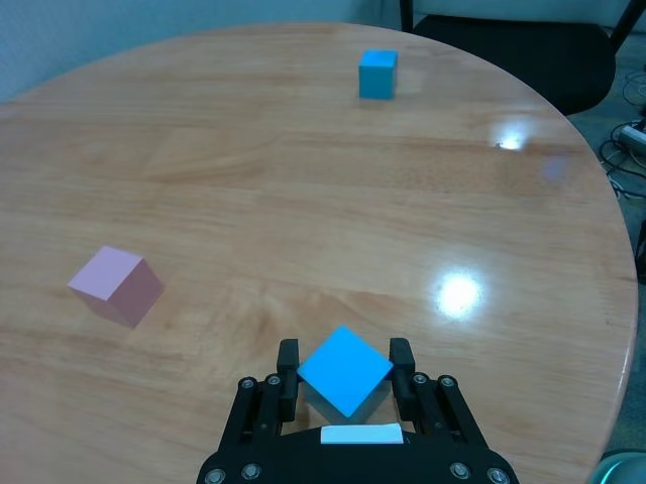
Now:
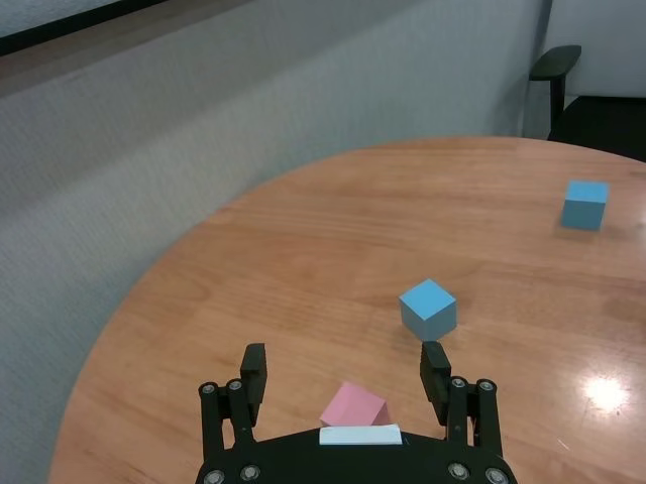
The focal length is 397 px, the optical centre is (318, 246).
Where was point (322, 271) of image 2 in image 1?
[115, 156]
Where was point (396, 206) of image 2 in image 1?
[206, 88]
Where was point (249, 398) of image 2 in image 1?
on the gripper
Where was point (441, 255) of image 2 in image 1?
[243, 130]
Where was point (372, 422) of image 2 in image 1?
[125, 279]
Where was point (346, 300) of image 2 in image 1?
[137, 181]
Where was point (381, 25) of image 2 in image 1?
out of view
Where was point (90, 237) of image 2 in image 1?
out of view
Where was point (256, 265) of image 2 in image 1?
[39, 157]
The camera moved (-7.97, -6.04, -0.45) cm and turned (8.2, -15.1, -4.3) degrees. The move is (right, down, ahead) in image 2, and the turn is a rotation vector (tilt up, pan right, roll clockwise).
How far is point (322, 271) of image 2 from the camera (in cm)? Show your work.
In image 1: (115, 156)
Lens distortion: small
With the camera's turn undone = (115, 156) rotated by (-8.2, 15.1, 4.3) degrees = (241, 210)
Parallax in x = 241 - 322 = -81 px
Pixels from centre = 241 - 318 = -77 px
Depth = (focal length · move right - pixels from centre · move ahead) / parallax = (397 · (-7.97) - (-77) · (-0.45)) / (-81) = (-3164.09 - 34.65) / (-81) = -3198.74 / (-81) = 39.5 cm
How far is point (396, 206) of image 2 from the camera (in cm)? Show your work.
In image 1: (206, 88)
Lens distortion: small
With the camera's turn undone = (206, 88) rotated by (-8.2, 15.1, 4.3) degrees = (325, 151)
Parallax in x = 325 - 396 = -71 px
Pixels from centre = 325 - 318 = 7 px
Depth = (focal length · move right - pixels from centre · move ahead) / parallax = (397 · (-7.97) - 7 · (-0.45)) / (-71) = (-3164.09 - (-3.15)) / (-71) = -3160.94 / (-71) = 44.5 cm
